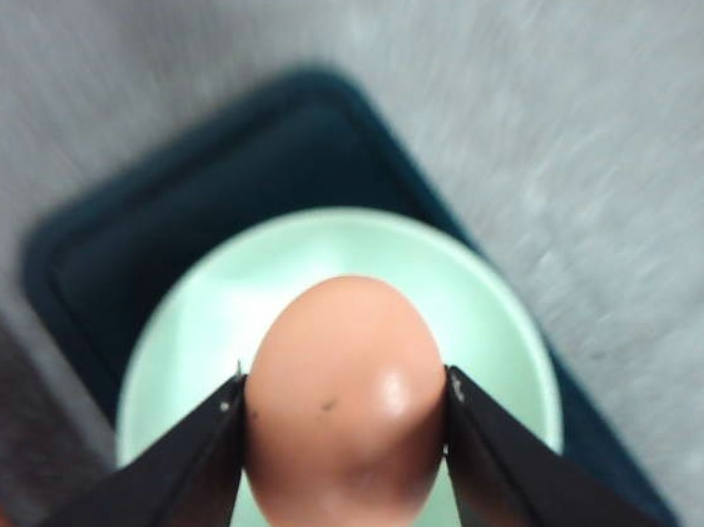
camera depth of the bowl seen at (x=490, y=342) = 193 millimetres
the egg seen at (x=345, y=412) depth estimate = 103 millimetres
depth reading for the point at (x=449, y=81) = 254 millimetres
the point at (x=325, y=485) depth = 104 millimetres
lens-to-point at (x=683, y=183) distance = 258 millimetres
farther object (the point at (x=296, y=378) | the point at (x=497, y=50)) = the point at (x=497, y=50)
depth reading for the point at (x=291, y=69) = 248 millimetres
